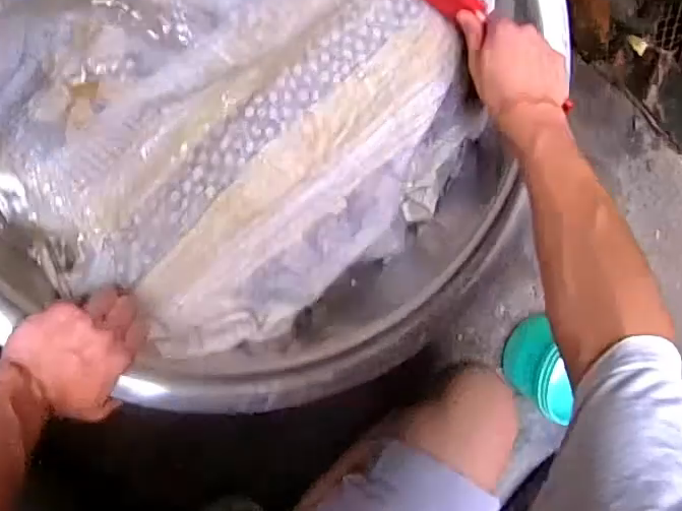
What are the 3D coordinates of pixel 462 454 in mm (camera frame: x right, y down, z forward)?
(125, 189, 576)

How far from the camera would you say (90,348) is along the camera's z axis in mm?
430

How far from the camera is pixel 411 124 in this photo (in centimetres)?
60.3

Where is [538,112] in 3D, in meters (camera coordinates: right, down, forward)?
(0.165, -0.110, 0.481)

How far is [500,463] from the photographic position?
1.971 feet

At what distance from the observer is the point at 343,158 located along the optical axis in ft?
1.94

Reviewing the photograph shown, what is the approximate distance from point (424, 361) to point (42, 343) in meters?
0.44

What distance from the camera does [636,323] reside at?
0.36 m

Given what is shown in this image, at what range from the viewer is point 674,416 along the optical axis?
30.8 centimetres

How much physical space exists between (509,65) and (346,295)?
0.924 feet

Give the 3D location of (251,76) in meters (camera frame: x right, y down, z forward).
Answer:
(-0.081, -0.168, 0.568)

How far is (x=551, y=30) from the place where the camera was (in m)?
0.58

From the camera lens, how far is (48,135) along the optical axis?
48.8 centimetres

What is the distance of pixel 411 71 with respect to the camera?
1.978 feet
